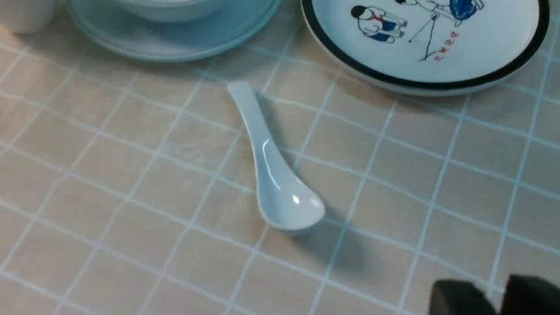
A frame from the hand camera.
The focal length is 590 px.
Q1. Between the spot at pixel (157,61) and the spot at pixel (9,288), which is nearer the lens?
A1. spot at pixel (9,288)

Q2. Quick one: depth of the plain white spoon at pixel (273,174) in mm? A rough figure will do.
A2. 413

Q3. Guess how far the spot at pixel (211,241) is from the lens. (Unit: mm) A rough figure will do.
A3. 390

Q4. What's the depth to the spot at pixel (149,210) in mm? A rough figure will do.
A4. 402

Q5. Quick one: depth of the spot at pixel (14,15) in mm? A rough figure will do.
A5. 451

Q6. Looking at this photo, what's the depth of the spot at pixel (190,144) in mm? A rough figure will do.
A6. 429

Q7. The spot at pixel (211,241) is how far from the plain white spoon at pixel (273,174) in mm? A rough figure will do.
A7. 64

Q8. Estimate the distance that separates the spot at pixel (157,61) and the spot at pixel (9,288). (Unit: mm) A rough figure will do.
A8. 190

